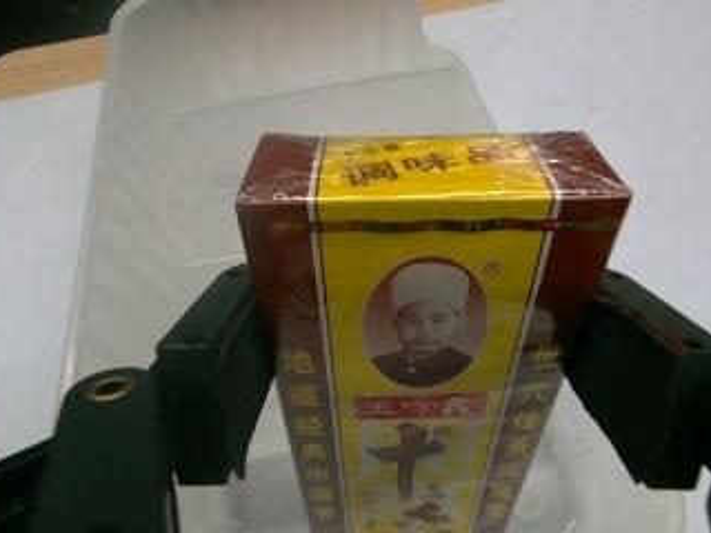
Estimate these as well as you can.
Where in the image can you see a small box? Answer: [434, 334]
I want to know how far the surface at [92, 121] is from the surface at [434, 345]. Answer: approx. 11.7 in
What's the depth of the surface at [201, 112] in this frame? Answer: approx. 8.1 in
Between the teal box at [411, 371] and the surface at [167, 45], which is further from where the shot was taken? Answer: teal box not visible
